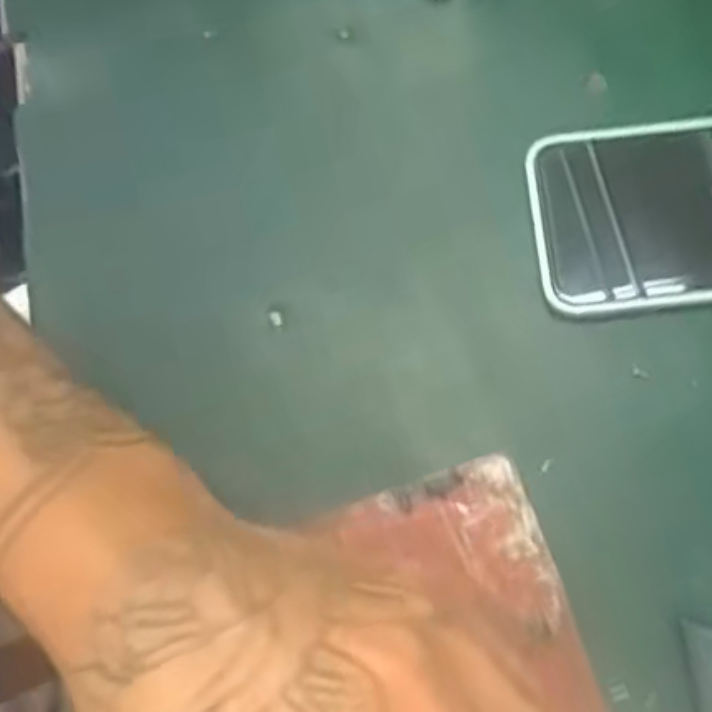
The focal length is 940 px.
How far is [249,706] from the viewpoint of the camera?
0.230 meters

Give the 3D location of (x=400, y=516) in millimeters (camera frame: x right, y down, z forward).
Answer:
(15, 51, 312)

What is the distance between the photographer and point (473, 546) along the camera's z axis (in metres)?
0.307

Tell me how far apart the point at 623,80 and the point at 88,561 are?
0.882 ft

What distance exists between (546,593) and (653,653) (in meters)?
0.060

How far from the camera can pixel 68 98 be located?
48.5cm

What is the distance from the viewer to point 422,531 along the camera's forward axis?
0.310m

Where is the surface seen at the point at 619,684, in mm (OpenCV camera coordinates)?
(91, 111, 332)

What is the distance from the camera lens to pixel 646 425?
354 millimetres

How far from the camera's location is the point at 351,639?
0.775ft

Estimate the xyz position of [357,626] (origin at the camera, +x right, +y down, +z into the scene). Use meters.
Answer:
(0.001, 0.065, 0.240)

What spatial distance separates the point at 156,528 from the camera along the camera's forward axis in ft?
0.862

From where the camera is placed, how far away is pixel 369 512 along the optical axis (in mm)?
315

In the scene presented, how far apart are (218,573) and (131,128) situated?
0.318m

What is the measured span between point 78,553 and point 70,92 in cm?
29.7

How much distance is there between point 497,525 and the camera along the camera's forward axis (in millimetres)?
307
